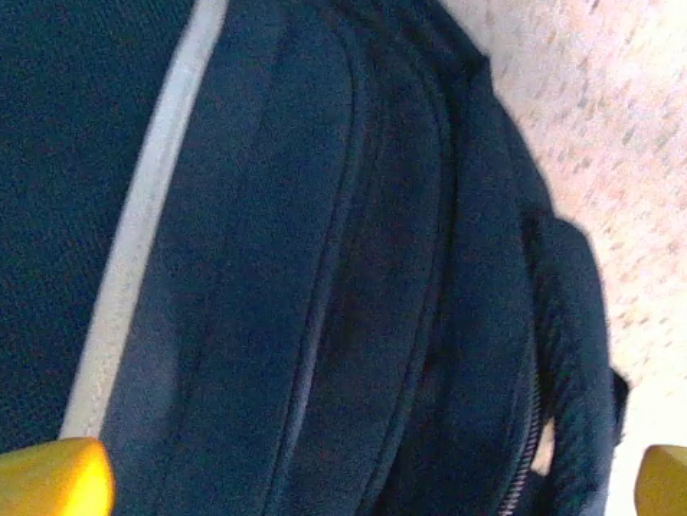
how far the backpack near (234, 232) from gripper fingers That's about 8.4 centimeters.
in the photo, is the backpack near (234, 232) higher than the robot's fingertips Yes.
